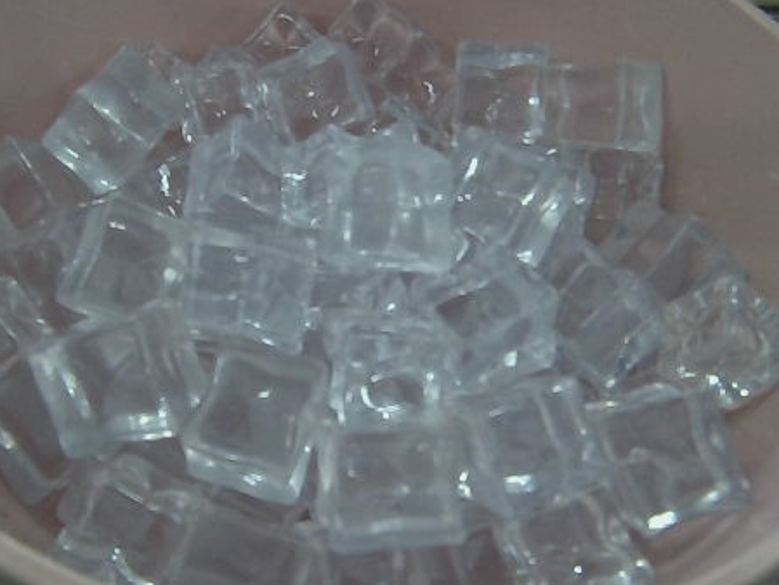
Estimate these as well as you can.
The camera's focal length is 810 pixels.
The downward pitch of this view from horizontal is 50°.
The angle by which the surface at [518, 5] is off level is 68°.
